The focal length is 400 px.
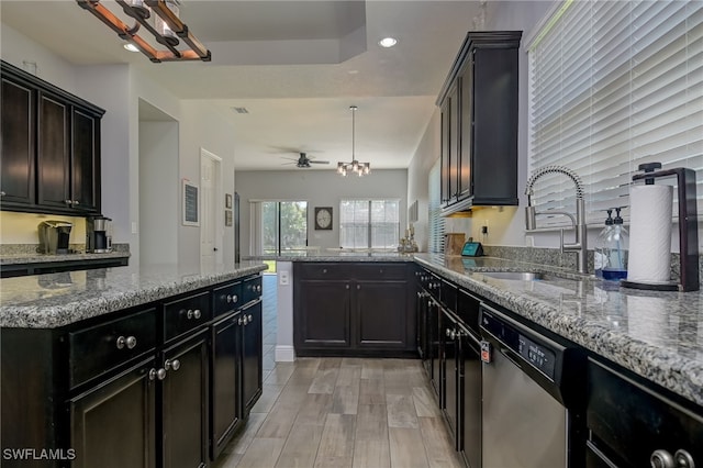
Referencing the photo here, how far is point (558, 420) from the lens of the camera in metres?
0.85

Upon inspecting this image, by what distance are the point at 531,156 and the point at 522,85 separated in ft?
1.68

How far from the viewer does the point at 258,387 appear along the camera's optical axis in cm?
246

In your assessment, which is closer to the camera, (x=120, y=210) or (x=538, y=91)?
(x=538, y=91)

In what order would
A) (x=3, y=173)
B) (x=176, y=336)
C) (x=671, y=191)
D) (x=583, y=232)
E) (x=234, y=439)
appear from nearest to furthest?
1. (x=671, y=191)
2. (x=176, y=336)
3. (x=583, y=232)
4. (x=234, y=439)
5. (x=3, y=173)

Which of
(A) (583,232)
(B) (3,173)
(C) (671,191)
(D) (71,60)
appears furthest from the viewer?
(D) (71,60)

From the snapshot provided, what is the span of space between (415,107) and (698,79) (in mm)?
4952

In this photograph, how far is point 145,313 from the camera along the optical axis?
1.24 metres

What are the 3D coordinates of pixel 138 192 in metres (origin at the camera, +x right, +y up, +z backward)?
(-2.46, 0.48, -4.66)

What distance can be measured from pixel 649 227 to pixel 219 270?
1684mm

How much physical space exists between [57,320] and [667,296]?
147cm

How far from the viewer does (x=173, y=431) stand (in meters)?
1.40

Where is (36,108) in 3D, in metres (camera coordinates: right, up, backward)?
(-2.69, 1.08, -3.45)

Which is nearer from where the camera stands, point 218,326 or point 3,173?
point 218,326

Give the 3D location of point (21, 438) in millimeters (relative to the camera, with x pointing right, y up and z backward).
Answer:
(-727, -451, -888)

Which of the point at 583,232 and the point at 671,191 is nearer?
the point at 671,191

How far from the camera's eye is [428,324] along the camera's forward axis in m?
2.88

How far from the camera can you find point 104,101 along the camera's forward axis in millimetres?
4172

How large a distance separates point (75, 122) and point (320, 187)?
289 inches

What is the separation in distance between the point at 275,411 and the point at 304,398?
0.92 feet

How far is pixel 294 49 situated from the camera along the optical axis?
404cm

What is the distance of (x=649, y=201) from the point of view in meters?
1.14

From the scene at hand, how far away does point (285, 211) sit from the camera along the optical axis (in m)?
11.1
